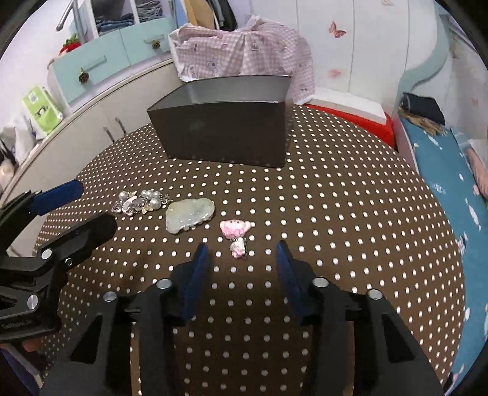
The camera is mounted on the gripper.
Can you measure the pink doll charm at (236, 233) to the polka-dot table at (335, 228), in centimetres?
7.6 cm
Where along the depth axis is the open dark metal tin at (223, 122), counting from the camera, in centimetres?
15.5 cm
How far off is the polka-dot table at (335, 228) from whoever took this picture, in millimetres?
130 mm
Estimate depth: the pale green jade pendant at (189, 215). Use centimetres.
14.7 cm
